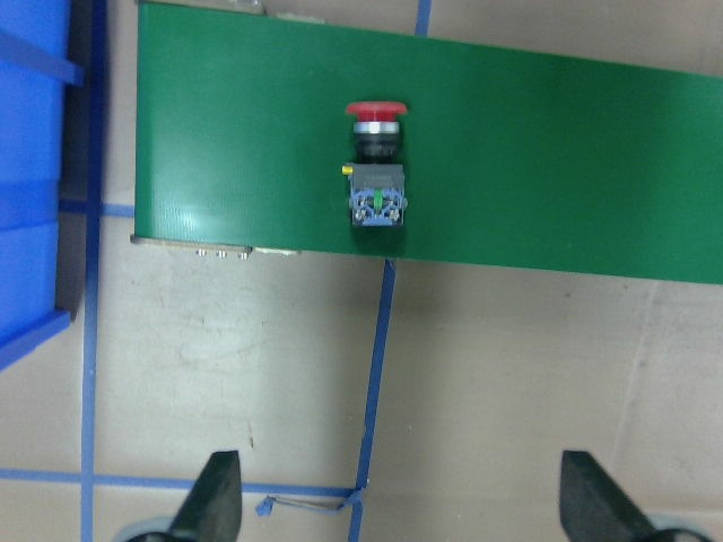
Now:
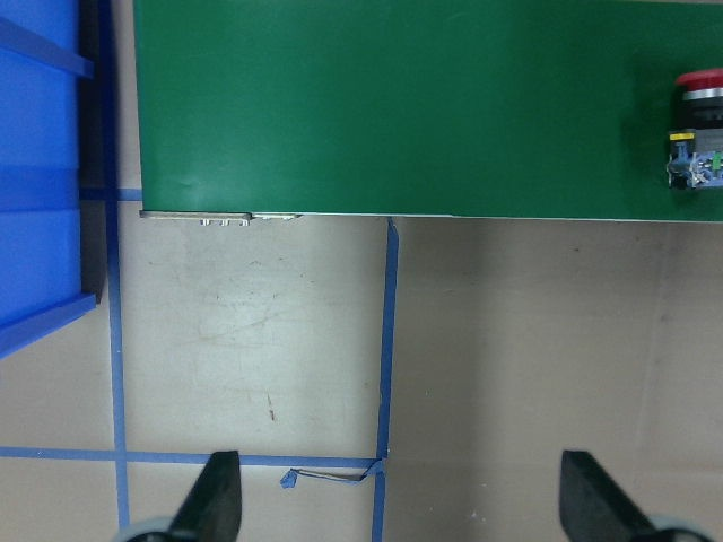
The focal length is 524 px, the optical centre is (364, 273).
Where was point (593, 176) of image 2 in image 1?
[597, 233]
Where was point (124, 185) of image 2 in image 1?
[109, 200]
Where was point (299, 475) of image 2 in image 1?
[276, 503]
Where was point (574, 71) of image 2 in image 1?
[588, 128]
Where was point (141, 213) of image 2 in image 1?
[133, 239]
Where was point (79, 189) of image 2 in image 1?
[59, 199]
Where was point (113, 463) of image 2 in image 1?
[79, 486]
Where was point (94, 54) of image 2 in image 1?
[84, 60]
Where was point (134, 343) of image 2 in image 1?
[110, 364]
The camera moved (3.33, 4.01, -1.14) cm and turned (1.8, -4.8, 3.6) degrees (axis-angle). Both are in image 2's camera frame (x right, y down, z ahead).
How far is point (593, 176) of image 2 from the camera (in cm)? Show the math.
Same point in image 1: (597, 233)
Lens distortion: small
Without the rotation = (597, 233) rotated by (-1.8, 4.8, -3.6) degrees = (648, 232)
Shift in y = 232 - 176 = 56 px
Pixels from centre = 232 - 273 = -41 px
Depth = (focal length * move down - pixels from centre * move ahead) / shift = (524 * 4.01 - (-41) * (-1.14)) / 56 = (2101.24 - 46.74) / 56 = 2054.5 / 56 = 36.7 cm
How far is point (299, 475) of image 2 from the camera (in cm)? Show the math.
Same point in image 1: (276, 503)
Lens distortion: small
Without the rotation = (276, 503) rotated by (-1.8, 4.8, -3.6) degrees = (335, 524)
Shift in y = 524 - 475 = 49 px
Pixels from centre = 524 - 273 = 251 px
Depth = (focal length * move down - pixels from centre * move ahead) / shift = (524 * 4.01 - 251 * (-1.14)) / 49 = (2101.24 - (-286.14)) / 49 = 2387.38 / 49 = 48.7 cm
